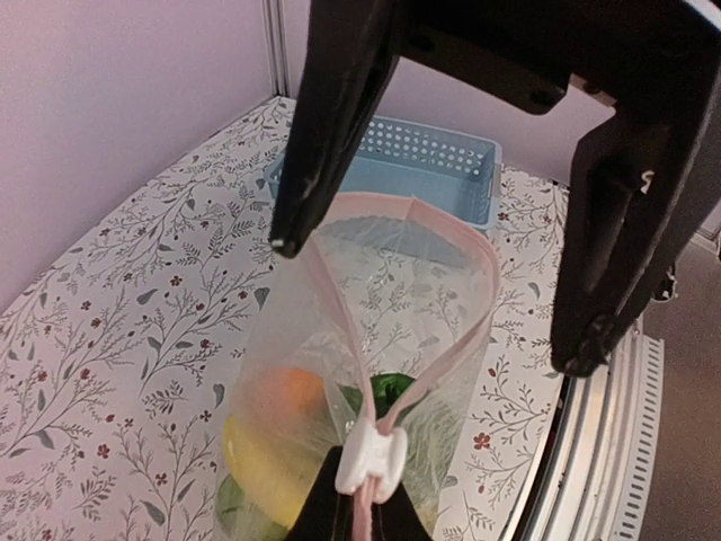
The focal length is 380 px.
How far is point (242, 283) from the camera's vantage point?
466mm

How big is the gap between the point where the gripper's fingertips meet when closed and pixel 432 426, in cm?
28.8

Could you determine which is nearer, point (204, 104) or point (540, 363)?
point (540, 363)

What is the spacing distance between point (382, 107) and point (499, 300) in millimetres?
490

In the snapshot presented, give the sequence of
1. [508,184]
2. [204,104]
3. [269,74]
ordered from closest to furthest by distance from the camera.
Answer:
[508,184]
[204,104]
[269,74]

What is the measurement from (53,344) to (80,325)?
0.050 m

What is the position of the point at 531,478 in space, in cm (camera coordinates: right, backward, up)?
(17.3, -31.5, -21.1)

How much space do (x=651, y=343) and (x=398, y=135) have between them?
485 millimetres

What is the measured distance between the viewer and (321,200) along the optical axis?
0.072 metres

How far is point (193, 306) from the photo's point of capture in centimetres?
44.3

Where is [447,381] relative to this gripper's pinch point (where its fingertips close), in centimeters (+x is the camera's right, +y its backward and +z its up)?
(9.4, -28.8, -6.9)

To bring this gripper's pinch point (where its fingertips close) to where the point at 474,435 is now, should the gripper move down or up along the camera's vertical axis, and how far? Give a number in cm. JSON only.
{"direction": "down", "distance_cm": 11.7}

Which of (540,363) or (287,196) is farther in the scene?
(540,363)

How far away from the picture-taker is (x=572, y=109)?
0.571m

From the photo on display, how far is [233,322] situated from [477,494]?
0.321 meters

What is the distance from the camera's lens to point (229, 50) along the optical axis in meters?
0.662

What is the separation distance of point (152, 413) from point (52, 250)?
0.357 metres

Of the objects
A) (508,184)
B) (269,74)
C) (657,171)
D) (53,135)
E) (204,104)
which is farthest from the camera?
(269,74)

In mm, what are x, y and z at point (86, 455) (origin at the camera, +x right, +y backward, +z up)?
(-294, -310, -206)

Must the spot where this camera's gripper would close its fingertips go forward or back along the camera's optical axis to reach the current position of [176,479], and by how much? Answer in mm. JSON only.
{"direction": "forward", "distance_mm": 215}

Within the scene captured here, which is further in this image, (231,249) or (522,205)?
(522,205)

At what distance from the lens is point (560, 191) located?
0.603m

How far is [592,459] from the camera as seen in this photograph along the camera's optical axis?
1.043 ft

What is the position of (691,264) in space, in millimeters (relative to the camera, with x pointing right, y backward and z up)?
(583, -495, 3)

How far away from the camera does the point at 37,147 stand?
1.329 ft

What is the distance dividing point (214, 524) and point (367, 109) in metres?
0.363

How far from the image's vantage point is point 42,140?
16.06 inches
